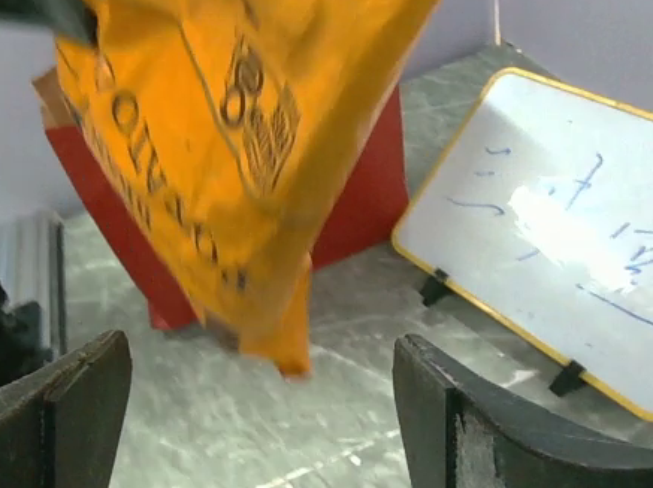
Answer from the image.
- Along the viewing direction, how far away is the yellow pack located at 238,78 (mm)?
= 124
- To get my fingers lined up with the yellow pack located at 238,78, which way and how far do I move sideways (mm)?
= left by 7
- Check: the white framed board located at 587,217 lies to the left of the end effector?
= nope
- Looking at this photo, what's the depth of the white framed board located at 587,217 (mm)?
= 497
